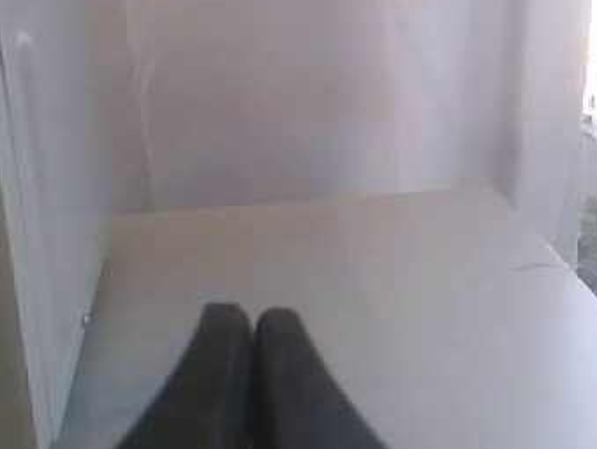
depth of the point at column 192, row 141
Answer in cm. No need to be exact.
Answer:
Approx. 80 centimeters.
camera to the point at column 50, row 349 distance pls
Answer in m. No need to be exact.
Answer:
Approx. 0.45 meters.
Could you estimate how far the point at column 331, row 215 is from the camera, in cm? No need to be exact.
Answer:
Approx. 77 centimeters.
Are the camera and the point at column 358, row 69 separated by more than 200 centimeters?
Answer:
No.
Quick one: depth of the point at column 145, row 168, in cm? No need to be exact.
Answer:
Approx. 80 centimeters.
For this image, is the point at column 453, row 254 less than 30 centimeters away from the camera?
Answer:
No.
